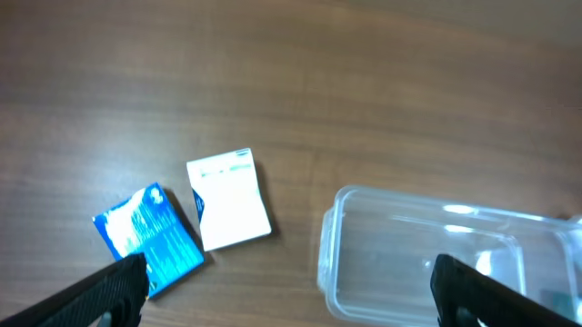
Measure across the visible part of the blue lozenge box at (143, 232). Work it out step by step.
Actual size ~ 11.1 cm
Endpoints: (124, 200), (174, 282)
Size in pixels = sqrt((174 - 124)**2 + (282 - 200)**2) = 96 px
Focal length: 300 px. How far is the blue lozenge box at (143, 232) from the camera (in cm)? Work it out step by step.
Depth = focal length * actual size / size in pixels = 300 * 11.1 / 96 = 34.7 cm
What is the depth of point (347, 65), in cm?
47.9
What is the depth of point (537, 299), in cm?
40.5
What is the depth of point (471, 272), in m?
0.077
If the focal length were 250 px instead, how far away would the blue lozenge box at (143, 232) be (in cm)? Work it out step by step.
Depth = focal length * actual size / size in pixels = 250 * 11.1 / 96 = 28.9 cm
